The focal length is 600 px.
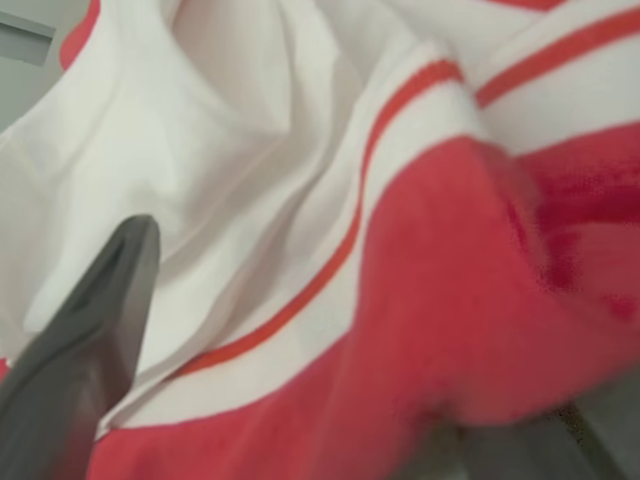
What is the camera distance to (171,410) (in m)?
0.134

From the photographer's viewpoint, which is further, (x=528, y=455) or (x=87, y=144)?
(x=87, y=144)

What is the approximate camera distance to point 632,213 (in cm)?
7.4

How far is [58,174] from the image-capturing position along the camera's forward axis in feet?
0.460

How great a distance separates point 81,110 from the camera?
5.29 inches

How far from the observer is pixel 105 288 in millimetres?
85

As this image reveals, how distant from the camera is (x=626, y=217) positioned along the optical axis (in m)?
0.075

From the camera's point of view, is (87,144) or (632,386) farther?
(87,144)

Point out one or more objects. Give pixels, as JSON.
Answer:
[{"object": "cloth", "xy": [401, 295]}]

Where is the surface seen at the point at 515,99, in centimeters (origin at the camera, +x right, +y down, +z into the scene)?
(2.6, -1.9, 8.3)

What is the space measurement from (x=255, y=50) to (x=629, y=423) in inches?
3.11

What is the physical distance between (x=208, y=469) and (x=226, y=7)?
93mm

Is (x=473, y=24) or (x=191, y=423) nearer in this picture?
(x=473, y=24)

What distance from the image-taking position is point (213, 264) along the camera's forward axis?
0.375ft

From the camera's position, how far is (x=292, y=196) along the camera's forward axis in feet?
0.346

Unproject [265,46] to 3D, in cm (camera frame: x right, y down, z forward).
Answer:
(-1.0, -3.5, 10.5)

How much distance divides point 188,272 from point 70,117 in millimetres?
51

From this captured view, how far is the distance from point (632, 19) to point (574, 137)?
0.015 meters
